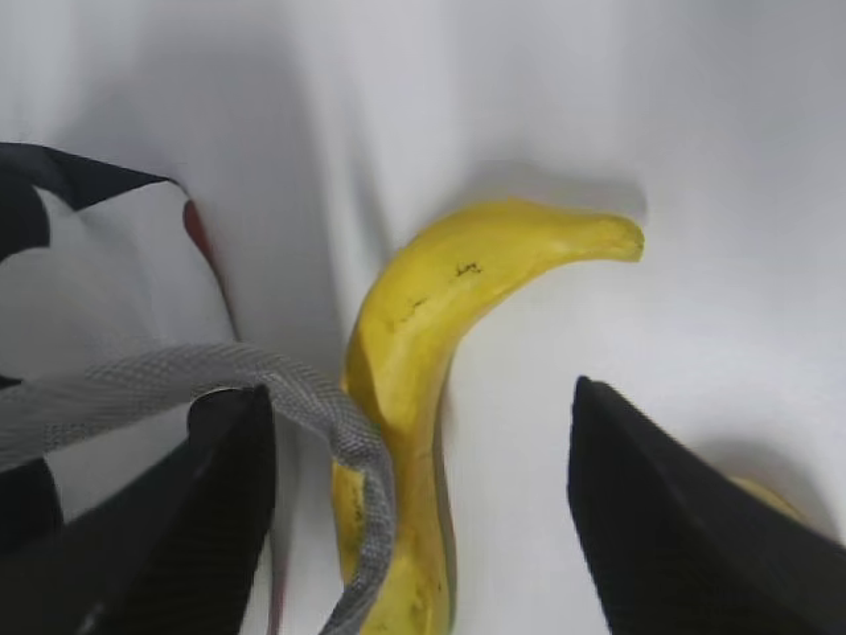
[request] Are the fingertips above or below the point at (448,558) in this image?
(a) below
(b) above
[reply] b
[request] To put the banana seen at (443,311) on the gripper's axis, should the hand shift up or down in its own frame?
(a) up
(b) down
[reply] b
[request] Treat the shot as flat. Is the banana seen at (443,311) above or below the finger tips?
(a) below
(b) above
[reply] b
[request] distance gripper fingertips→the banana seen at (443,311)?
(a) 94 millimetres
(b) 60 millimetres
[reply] a
